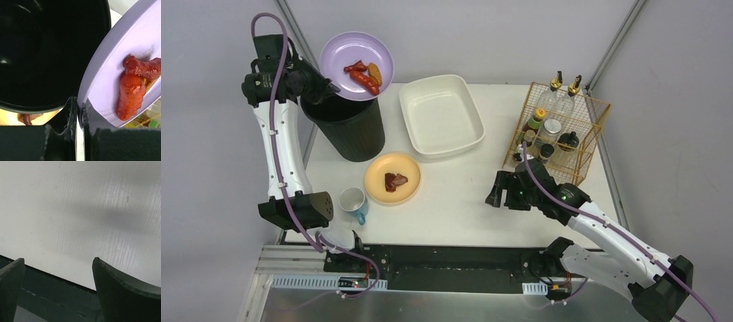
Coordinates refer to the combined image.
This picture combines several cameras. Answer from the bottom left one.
Could you work out the distance between point column 39, row 201 and point column 2, row 310? Measure in millimeters. Digits only. 217
distance from camera to the counter seen at column 85, row 211? Measure in millimeters. Digits only. 242
please estimate depth for point column 158, row 175
Measure in millimeters. Digits only. 200
In the actual world, the counter seen at column 85, row 211 is how far from point column 85, row 203? Measure in millimeters. Digits only. 13
Compute the norm of the vector from point column 76, row 204 to point column 158, row 175. Measure in millimeters. Digits only. 116
Check if point column 76, row 204 is closer to camera than point column 75, row 313. (Y/N) Y
Point column 2, row 310 or point column 157, row 284, farther from camera? point column 157, row 284
